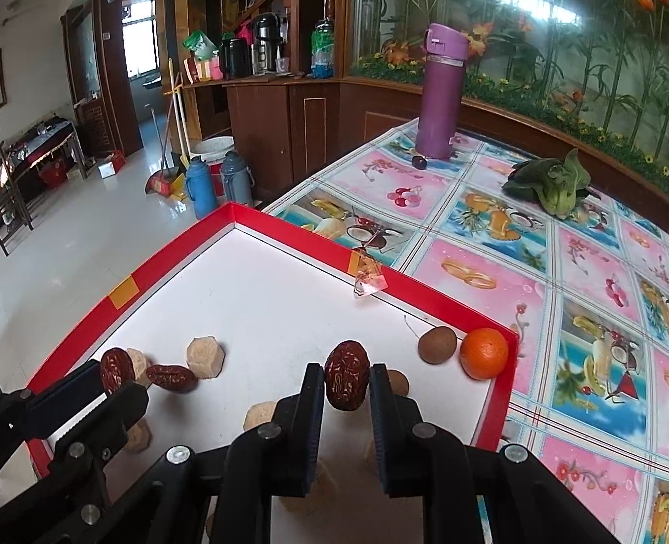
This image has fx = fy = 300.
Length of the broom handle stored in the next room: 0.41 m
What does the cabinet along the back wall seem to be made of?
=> Dark brown wood
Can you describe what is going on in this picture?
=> A black gripper holds a wrinkled reddish-brown dried fruit over a red-edged white tray of food items, on a table with a colourful patterned cover in a home-like room.
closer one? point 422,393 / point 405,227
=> point 422,393
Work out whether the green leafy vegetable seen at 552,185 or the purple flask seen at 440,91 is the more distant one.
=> purple flask
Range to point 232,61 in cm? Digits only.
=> 122.6
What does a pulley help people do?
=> It helps them lift or move loads by changing the direction of a pulling force or reducing the effort needed.
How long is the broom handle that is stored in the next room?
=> 0.41 m
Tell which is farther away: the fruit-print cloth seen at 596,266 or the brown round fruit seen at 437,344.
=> fruit-print cloth
